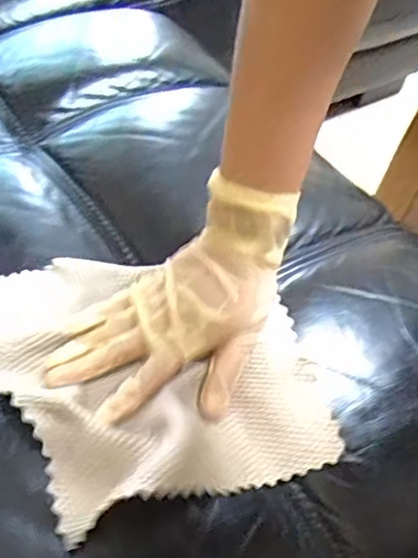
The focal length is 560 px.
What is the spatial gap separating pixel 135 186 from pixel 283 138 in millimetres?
182

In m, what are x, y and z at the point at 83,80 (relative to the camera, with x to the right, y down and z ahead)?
(-0.135, -0.203, 0.630)

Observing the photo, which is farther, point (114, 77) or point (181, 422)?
point (114, 77)

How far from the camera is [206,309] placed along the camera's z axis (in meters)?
0.399

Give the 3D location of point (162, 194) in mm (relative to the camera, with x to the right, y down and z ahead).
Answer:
(-43, -73, 529)

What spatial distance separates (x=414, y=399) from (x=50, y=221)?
32.2 cm

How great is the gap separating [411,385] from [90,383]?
0.230 meters

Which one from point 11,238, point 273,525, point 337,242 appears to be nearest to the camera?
point 273,525

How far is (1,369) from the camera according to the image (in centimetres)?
37.7

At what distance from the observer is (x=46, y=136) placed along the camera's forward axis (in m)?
0.588

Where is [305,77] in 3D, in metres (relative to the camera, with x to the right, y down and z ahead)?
(0.055, -0.116, 0.376)

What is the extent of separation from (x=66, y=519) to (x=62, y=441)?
5.0cm

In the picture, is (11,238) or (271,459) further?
(11,238)

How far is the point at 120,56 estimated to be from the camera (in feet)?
2.756

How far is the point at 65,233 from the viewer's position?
487 millimetres

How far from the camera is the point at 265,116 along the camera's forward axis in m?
0.387

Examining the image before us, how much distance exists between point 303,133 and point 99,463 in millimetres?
245

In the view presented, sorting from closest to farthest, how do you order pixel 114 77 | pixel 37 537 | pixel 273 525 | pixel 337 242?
pixel 37 537
pixel 273 525
pixel 337 242
pixel 114 77

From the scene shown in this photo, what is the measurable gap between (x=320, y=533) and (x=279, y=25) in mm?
317

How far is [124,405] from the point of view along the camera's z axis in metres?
0.366

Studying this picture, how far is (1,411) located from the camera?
366 mm

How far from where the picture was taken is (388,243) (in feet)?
1.783
